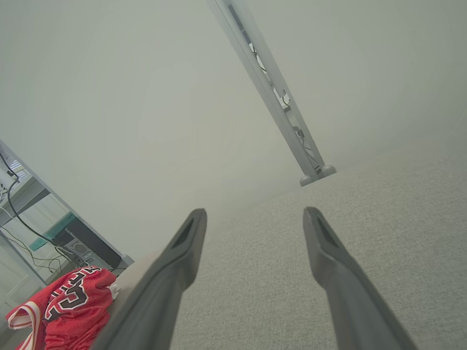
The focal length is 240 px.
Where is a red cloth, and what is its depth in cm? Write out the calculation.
Position in the image: (64, 312)
Edge pixels: (15, 307), (107, 307)
Size in the image = 107 - 15 = 92 px
Real size ≈ 14.8 cm
Distance from the camera = focal length · real size / size in the image = 240 · 14.8 / 92 = 38.6 cm
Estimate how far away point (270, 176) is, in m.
0.79
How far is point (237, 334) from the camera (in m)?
0.26
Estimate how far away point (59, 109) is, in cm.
79.1
